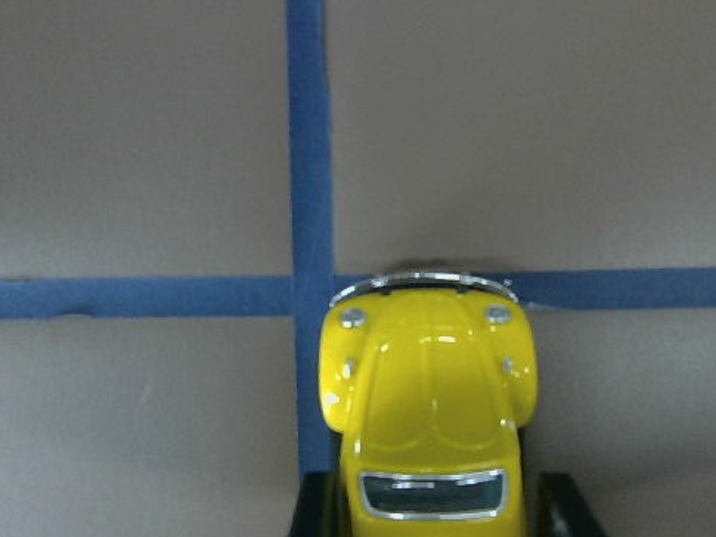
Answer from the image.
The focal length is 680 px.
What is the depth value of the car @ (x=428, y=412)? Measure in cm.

Its depth is about 13.8 centimetres.

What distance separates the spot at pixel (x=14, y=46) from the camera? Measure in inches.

Somewhere near 6.6 inches.

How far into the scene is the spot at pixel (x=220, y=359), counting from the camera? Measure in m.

Somewhere near 0.173 metres.

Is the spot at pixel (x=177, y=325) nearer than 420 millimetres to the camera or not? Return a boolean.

true

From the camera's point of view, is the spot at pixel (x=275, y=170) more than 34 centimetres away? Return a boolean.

false

